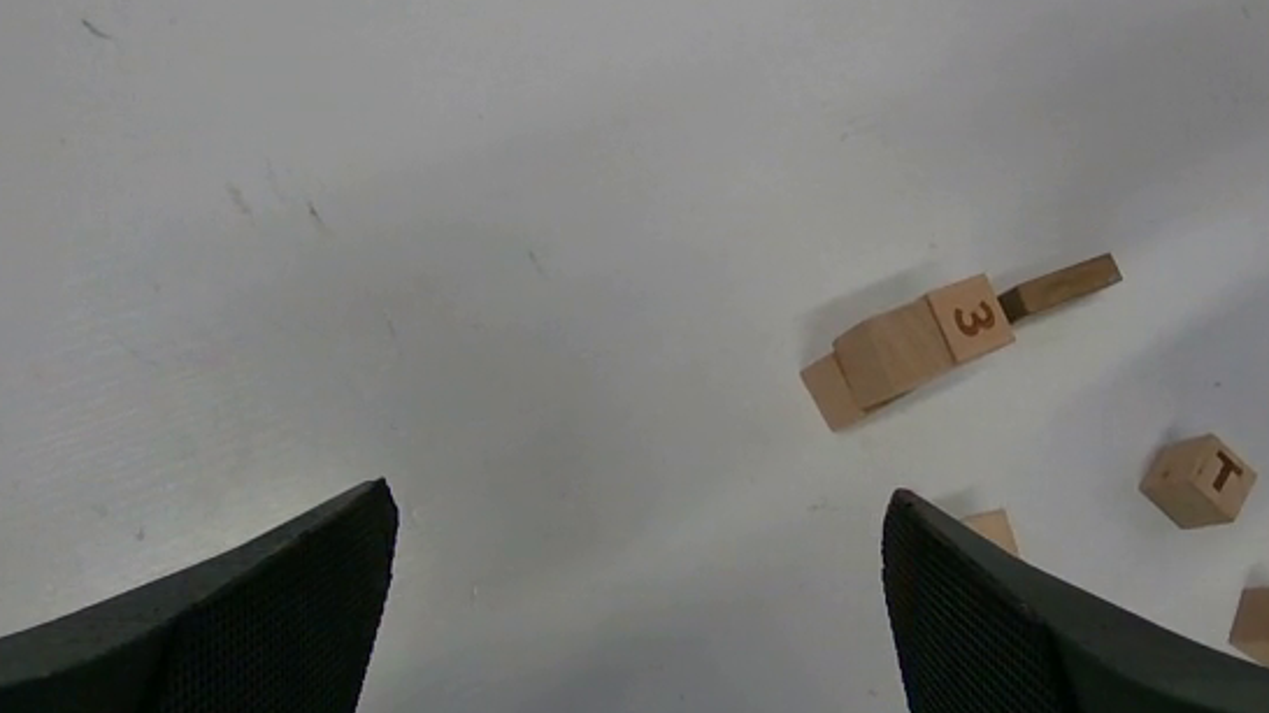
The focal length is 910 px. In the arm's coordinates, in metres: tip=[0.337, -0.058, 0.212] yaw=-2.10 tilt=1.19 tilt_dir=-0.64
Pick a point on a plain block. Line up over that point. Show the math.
Plain block: at (968, 314)
Where the gripper would land: (517, 594)
Error right in the picture ≈ 0.162 m
Error up in the picture ≈ 0.106 m
Picture right, in the arm's axes = (cos(yaw), sin(yaw)) = (cos(-2.10), sin(-2.10)) = (-0.505, -0.863)
Picture up, in the arm's axes = (-sin(yaw), cos(yaw)) = (0.863, -0.505)
Move = error right · picture right + error up · picture up = 0.162 · (-0.505, -0.863) + 0.106 · (0.863, -0.505) = (0.010, -0.193) m
New position = tip + move = (0.337, -0.058) + (0.010, -0.193) = (0.347, -0.251) m
Length of the move = √(0.010² + (-0.193)²) = 0.193 m
Lined up before moving (within 0.02 m)? 0.193 ≥ 0.02, so no
